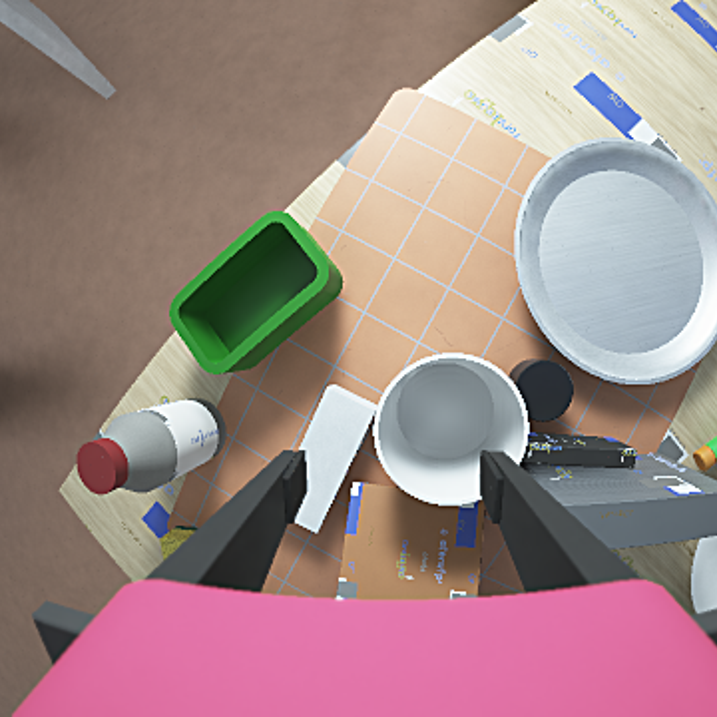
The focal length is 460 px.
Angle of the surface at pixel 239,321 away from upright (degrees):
90
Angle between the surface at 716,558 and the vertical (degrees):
73
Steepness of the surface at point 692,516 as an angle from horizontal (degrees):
0
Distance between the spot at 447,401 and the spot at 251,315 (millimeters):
155
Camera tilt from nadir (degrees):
8
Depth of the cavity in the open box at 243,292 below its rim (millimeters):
43
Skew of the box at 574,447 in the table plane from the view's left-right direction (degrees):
5
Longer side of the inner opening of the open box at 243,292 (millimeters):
94
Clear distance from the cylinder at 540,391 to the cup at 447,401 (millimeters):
6
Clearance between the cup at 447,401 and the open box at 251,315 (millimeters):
71
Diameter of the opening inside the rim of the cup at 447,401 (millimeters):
81
